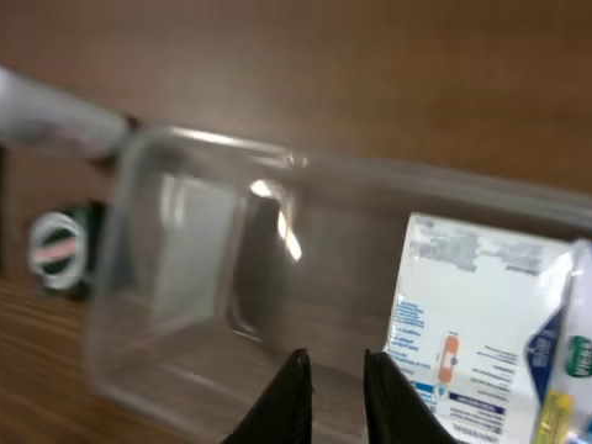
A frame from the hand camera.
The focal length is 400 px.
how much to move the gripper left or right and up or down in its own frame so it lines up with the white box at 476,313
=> 6.5 cm right, 5.7 cm down
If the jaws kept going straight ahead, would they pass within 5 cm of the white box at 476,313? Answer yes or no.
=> no
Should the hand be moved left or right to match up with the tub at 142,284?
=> left
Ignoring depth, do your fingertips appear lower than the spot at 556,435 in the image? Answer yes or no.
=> no
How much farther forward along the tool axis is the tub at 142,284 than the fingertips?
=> 18.4 cm
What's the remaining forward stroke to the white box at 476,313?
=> 9.5 cm
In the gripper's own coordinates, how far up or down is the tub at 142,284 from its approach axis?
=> 10.0 cm down
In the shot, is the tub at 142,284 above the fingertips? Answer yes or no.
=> yes
